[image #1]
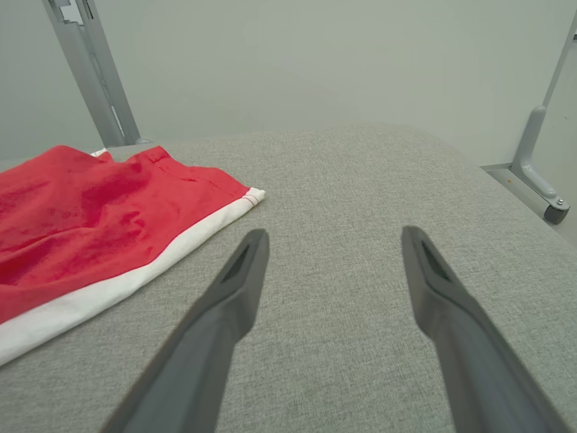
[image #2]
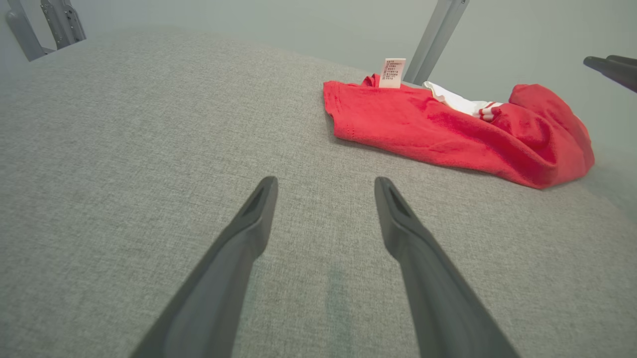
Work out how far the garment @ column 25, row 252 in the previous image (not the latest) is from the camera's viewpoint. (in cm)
Approximately 23 centimetres.
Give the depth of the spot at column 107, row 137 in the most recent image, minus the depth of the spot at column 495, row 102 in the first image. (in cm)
-58 centimetres.
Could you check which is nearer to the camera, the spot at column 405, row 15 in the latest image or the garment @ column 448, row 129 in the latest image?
The garment @ column 448, row 129 in the latest image.
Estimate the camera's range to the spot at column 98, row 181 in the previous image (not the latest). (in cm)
Approximately 28 centimetres.
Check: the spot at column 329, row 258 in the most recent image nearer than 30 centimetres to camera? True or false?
True.
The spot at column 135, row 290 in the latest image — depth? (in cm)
Approximately 12 centimetres.
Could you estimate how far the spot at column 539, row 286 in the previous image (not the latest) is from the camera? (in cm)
Approximately 21 centimetres.
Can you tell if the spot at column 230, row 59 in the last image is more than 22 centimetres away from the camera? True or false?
True.
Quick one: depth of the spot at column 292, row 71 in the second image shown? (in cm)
Approximately 31 centimetres.
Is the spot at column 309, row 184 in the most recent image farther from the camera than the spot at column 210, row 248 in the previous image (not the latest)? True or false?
False.
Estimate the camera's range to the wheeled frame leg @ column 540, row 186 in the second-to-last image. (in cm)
Approximately 83 centimetres.
